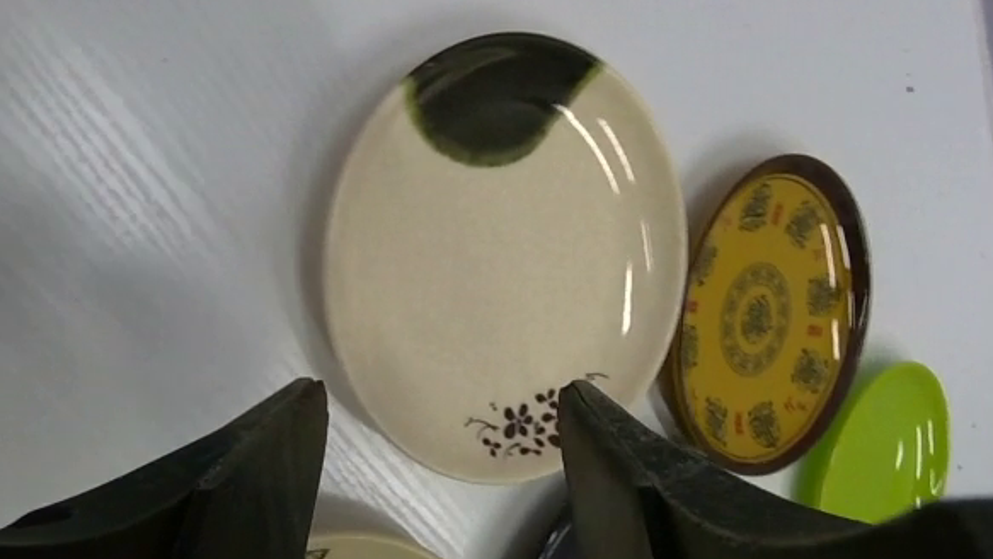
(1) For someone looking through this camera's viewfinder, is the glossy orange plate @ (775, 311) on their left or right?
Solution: right
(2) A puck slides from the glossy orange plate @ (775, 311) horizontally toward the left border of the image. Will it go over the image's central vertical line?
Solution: yes
